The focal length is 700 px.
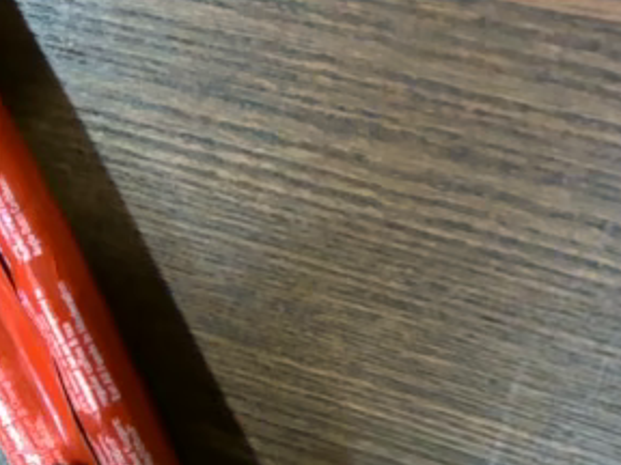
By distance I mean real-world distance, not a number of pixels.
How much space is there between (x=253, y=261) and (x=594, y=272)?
4.2 centimetres

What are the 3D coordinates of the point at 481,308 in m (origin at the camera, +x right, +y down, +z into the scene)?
(0.021, 0.010, 0.093)

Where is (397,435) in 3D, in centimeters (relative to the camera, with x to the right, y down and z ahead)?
(1.1, 2.8, 9.7)

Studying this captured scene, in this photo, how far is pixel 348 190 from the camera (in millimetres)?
91

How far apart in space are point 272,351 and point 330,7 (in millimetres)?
45

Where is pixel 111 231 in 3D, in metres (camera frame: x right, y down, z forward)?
(-0.028, 0.000, 0.094)

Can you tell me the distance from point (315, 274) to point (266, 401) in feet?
0.07

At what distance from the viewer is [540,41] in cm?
8.6

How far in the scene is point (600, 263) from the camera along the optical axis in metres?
0.09

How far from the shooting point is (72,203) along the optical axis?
3.70 inches

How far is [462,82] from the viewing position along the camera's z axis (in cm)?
8.7

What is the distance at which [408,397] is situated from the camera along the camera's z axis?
0.10 m

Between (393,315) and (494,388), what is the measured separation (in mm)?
16

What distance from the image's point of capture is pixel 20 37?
90 mm

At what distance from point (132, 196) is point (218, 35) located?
0.02 metres

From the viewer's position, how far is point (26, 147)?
0.282 ft

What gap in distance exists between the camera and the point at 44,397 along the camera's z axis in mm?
87

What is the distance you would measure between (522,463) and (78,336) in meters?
0.06
